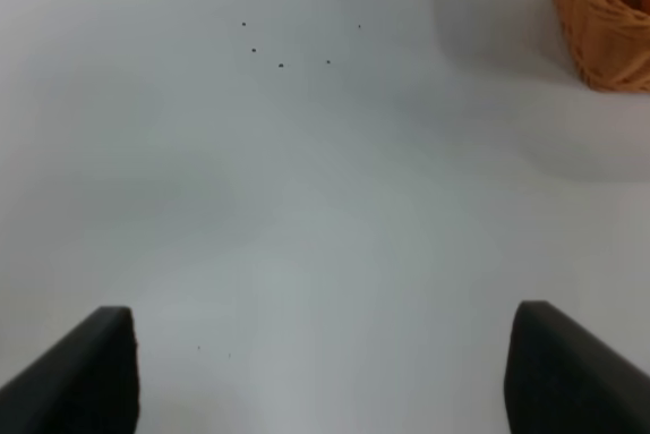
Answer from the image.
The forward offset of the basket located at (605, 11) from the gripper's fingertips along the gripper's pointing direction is twelve inches.
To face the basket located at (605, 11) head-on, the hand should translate seven inches to the right and zero inches up.
